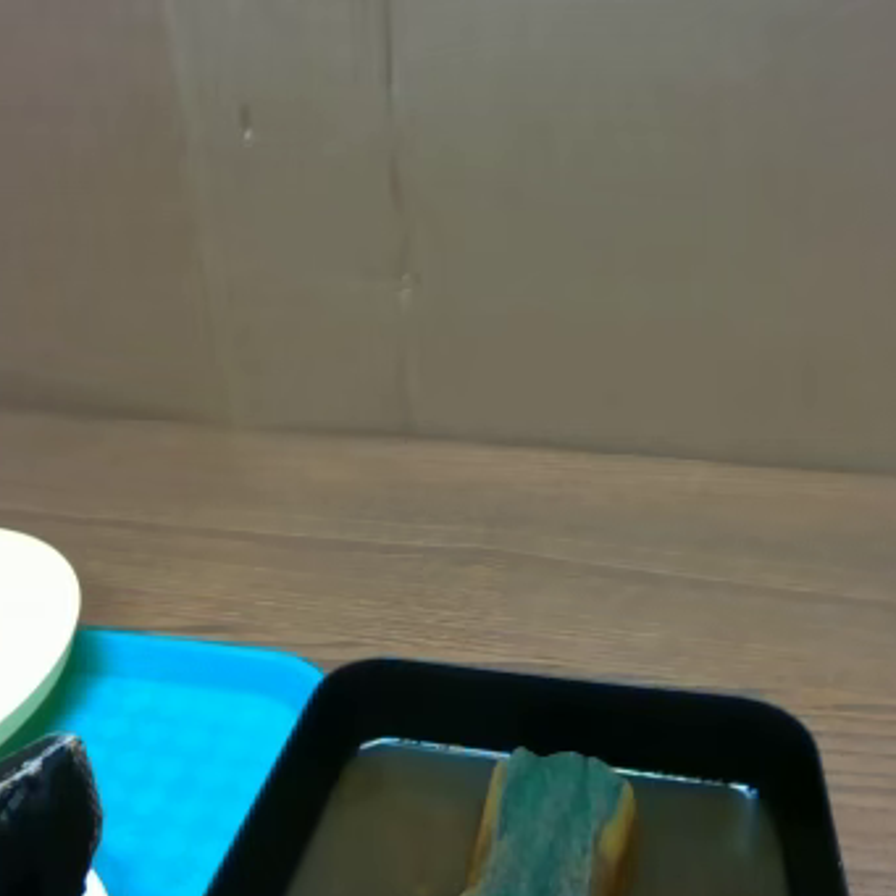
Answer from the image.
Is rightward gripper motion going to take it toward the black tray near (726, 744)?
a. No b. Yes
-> b
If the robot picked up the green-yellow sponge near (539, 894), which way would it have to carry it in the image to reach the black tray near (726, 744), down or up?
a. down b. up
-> b
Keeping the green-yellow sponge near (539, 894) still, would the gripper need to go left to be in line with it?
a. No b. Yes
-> a
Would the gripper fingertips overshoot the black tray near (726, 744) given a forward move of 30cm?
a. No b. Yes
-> b
